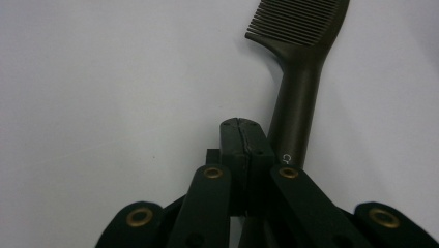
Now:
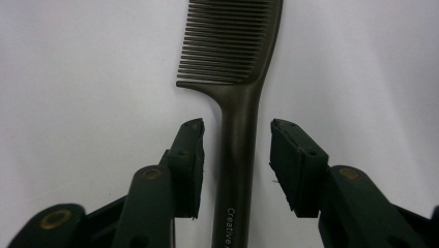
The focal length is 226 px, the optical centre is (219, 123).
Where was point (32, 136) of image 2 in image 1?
[79, 92]
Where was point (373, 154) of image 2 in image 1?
[434, 129]
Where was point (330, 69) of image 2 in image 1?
[375, 49]
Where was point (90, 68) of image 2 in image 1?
[149, 34]
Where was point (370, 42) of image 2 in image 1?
[407, 30]
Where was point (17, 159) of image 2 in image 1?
[57, 114]
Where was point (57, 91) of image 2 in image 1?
[113, 52]
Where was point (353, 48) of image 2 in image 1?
[393, 33]
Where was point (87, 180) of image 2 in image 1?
[130, 140]
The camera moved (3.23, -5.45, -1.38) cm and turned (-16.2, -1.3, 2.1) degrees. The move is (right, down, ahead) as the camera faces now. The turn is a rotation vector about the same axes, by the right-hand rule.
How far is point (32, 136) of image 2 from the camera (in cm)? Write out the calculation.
In image 1: (79, 92)
Lens distortion: small
Corrected for the turn = (79, 92) rotated by (16.2, 1.3, -2.1) degrees = (73, 29)
Disparity in y = 29 − 136 = -107 px
Pixels from centre = 29 − 123 = -94 px
Depth = (focal length × move down − pixels from centre × move ahead) ÷ disparity = (226 × (-5.45) − (-94) × (-1.38)) ÷ (-107) = (-1231.7 − 129.72) ÷ (-107) = -1361.42 ÷ (-107) = 12.7 cm
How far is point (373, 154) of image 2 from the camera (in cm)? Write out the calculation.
In image 1: (434, 129)
Lens distortion: small
Corrected for the turn = (434, 129) rotated by (16.2, 1.3, -2.1) degrees = (452, 55)
Disparity in y = 55 − 154 = -99 px
Pixels from centre = 55 − 123 = -68 px
Depth = (focal length × move down − pixels from centre × move ahead) ÷ disparity = (226 × (-5.45) − (-68) × (-1.38)) ÷ (-99) = (-1231.7 − 93.84) ÷ (-99) = -1325.54 ÷ (-99) = 13.4 cm
